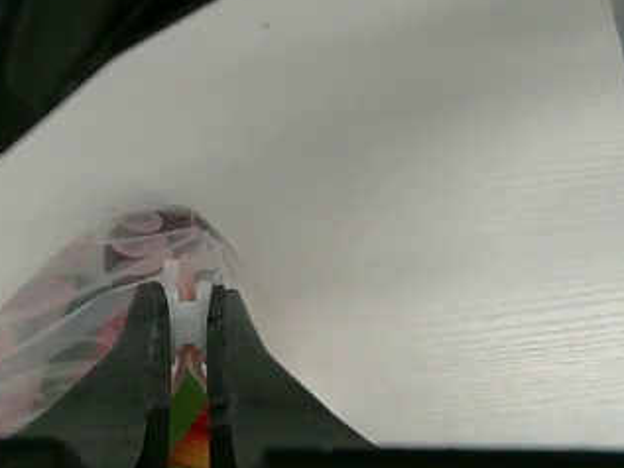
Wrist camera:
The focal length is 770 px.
Estimate how far from the lens pixel (313, 65) is.
449 mm
Give the depth of pixel (325, 12) relative to the camera.
456 mm
Depth of pixel (337, 260) from the viewer?
420 mm
Tell me the distance from the viewpoint to pixel (603, 246).
400 mm
Give an estimate of the distance between pixel (313, 65) and pixel (583, 160).
154 mm
If I'm looking through this camera, how far away is pixel (65, 278)?
439 mm
